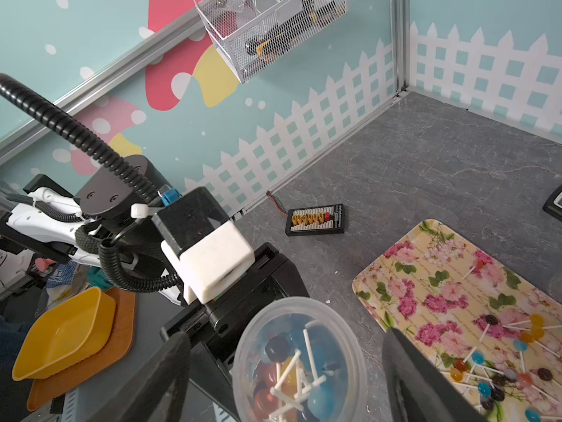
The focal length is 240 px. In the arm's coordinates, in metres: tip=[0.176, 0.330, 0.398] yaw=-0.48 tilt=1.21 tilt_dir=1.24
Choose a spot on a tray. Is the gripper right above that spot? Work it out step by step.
Tray: at (426, 287)
Going straight down, the gripper lands at: (291, 357)
Offset right in the image: about 0.125 m
Offset up in the image: about 0.169 m
Image right, in the arm's axes = (cos(yaw), sin(yaw)) = (cos(-0.48), sin(-0.48)) = (0.887, -0.462)
Image up, in the arm's axes = (-sin(yaw), cos(yaw)) = (0.462, 0.887)
Move = offset right * image right + offset up * image up = 0.125 * (0.887, -0.462) + 0.169 * (0.462, 0.887) = (0.189, 0.092) m
Target = tip + move = (0.176, 0.330) + (0.189, 0.092) = (0.365, 0.422) m
Distance to move = sqrt(0.189^2 + 0.092^2) = 0.210 m
Lined up (within 0.02 m)? 0.210 >= 0.02, so no
